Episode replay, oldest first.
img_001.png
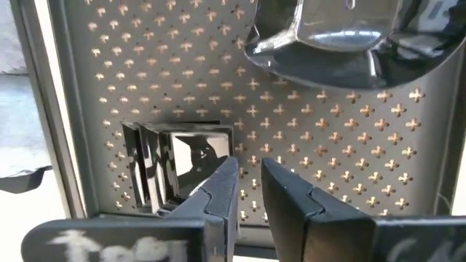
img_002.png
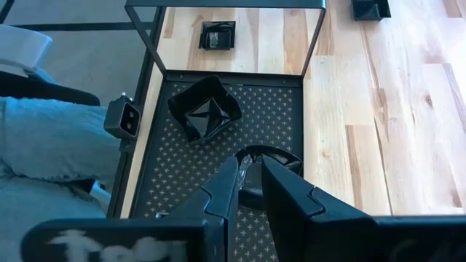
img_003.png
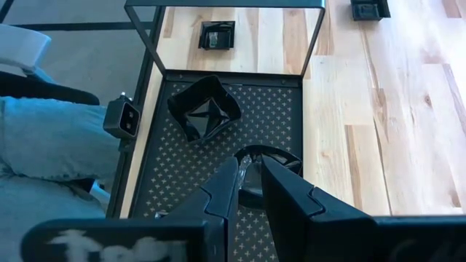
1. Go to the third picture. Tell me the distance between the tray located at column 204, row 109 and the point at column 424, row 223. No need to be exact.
349 millimeters
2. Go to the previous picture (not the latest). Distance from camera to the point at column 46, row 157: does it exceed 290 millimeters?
yes
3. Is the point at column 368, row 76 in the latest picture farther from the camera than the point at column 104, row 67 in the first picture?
yes
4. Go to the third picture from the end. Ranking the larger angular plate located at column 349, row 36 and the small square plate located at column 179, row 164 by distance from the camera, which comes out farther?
the small square plate
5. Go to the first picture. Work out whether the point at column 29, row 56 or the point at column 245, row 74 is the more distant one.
the point at column 29, row 56
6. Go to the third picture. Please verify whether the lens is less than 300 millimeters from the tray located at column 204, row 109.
no
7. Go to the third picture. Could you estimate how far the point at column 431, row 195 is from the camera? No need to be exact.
308 millimeters
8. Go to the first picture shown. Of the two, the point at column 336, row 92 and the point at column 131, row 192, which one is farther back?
the point at column 131, row 192
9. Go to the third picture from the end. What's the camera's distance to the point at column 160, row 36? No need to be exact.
145 millimeters
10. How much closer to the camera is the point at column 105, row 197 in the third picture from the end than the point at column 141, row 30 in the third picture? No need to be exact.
126 millimeters
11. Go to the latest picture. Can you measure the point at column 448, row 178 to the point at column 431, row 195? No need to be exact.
35 millimeters
